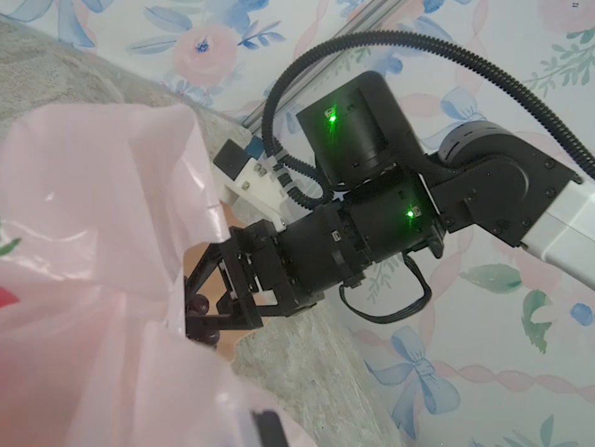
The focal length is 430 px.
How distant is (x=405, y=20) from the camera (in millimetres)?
835

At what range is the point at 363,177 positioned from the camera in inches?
12.09

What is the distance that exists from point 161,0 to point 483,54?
0.560 meters

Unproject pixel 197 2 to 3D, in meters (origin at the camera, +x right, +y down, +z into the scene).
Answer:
(-0.158, -0.323, 0.625)

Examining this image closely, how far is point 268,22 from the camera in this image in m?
0.738

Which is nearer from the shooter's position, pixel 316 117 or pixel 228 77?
pixel 316 117

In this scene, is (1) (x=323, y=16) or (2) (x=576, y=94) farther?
(1) (x=323, y=16)

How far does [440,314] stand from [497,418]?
16.6 centimetres

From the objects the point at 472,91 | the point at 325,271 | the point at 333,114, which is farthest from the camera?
the point at 472,91

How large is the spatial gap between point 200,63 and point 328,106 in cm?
51.6

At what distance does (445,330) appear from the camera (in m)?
0.782

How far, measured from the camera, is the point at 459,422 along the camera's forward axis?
0.767m

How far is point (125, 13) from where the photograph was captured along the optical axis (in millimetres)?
576

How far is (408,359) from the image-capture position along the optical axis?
0.808 meters

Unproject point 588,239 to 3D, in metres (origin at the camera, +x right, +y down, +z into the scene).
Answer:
(0.190, 0.008, 0.298)

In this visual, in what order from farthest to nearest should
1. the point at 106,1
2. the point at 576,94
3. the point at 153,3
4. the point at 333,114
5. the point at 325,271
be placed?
the point at 576,94 > the point at 153,3 > the point at 106,1 > the point at 325,271 > the point at 333,114

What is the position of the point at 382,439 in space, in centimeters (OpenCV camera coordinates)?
(12.5, 30.7, 69.6)

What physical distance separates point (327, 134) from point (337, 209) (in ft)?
0.179

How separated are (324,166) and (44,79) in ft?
1.221

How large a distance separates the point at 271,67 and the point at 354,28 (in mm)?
184

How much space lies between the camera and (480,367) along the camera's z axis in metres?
0.755

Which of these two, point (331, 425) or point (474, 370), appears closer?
point (331, 425)

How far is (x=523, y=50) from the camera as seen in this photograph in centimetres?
73.6
